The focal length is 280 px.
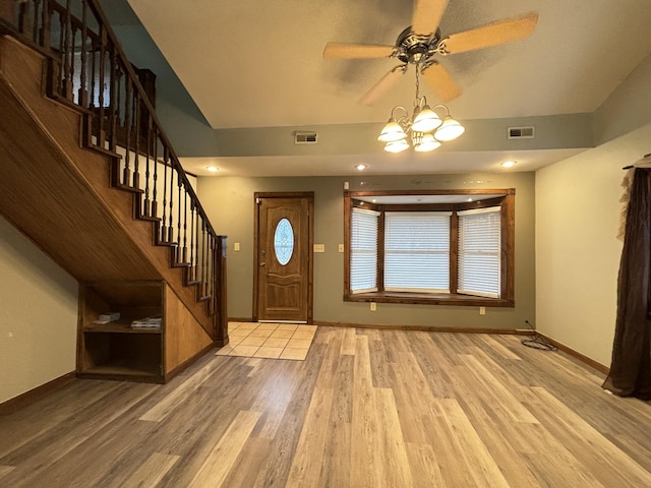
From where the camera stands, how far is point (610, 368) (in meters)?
2.56

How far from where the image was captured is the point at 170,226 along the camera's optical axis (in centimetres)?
253

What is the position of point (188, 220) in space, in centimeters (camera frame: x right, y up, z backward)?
(-194, 34, -400)

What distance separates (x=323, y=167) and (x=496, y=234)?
282 centimetres

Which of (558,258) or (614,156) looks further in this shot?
(558,258)

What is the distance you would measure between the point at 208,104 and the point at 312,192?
6.11 ft

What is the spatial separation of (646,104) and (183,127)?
470 centimetres

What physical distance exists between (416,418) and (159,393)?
2114 mm

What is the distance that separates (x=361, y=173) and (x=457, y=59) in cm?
192

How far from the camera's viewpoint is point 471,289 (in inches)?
182

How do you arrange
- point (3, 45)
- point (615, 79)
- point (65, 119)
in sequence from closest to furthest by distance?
point (3, 45) → point (65, 119) → point (615, 79)

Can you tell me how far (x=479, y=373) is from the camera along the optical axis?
2834mm

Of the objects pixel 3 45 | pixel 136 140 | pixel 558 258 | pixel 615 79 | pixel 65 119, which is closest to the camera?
pixel 3 45

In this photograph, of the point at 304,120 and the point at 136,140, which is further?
the point at 304,120

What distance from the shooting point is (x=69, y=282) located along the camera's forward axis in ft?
8.50

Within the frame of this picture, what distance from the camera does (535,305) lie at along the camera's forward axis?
4.05 meters

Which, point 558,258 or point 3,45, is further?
point 558,258

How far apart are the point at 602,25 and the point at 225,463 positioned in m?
4.17

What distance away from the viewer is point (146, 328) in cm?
266

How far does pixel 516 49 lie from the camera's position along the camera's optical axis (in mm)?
2469

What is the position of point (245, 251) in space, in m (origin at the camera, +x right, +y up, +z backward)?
(-1.29, -0.12, -4.55)

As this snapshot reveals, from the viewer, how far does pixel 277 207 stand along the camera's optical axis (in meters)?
4.54

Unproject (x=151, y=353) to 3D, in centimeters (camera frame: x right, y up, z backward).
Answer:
(-190, -119, -308)
